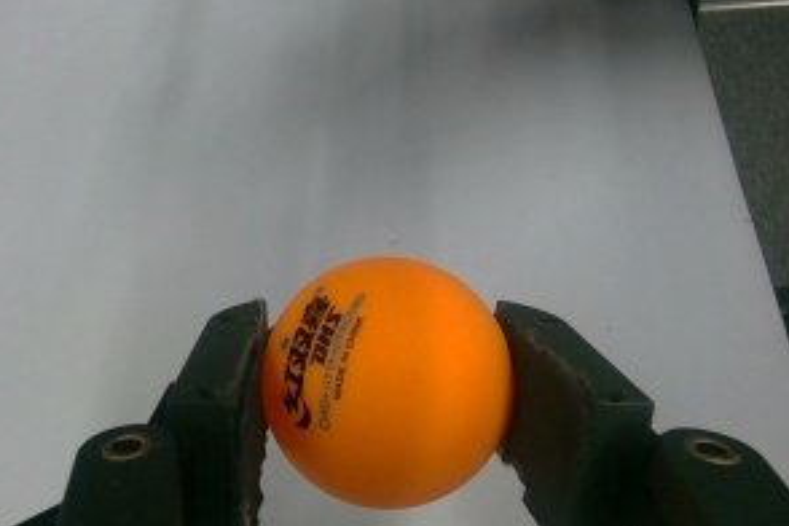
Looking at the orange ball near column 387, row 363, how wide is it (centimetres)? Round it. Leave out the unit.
3
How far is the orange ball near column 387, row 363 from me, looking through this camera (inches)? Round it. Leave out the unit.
3
